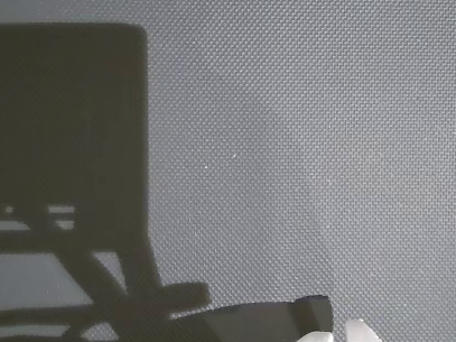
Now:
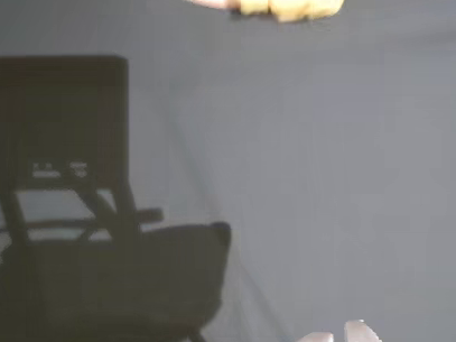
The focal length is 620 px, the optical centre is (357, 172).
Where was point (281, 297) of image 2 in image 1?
[335, 174]
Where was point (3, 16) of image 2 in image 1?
out of view
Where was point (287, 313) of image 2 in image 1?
[338, 203]
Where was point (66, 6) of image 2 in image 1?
out of view
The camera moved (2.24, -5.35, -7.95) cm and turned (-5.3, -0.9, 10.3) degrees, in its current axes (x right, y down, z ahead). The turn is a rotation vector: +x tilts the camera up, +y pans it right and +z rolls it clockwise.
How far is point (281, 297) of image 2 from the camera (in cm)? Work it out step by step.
Same point in image 1: (335, 174)
Lens distortion: small
Without the rotation = (335, 174) rotated by (5.3, 0.9, -10.3) degrees = (340, 120)
Shift in y = 120 − 297 = -177 px
Pixels from centre = 120 − 172 = -52 px
Depth = (focal length × move down − pixels from centre × move ahead) / shift = (620 × (-5.35) − (-52) × (-7.95)) / (-177) = (-3317 − 413.4) / (-177) = -3730.4 / (-177) = 21.1 cm
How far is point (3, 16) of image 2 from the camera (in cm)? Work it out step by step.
Same point in image 1: out of view, so can't triangulate
Depth by eye ≈ 19.2 cm
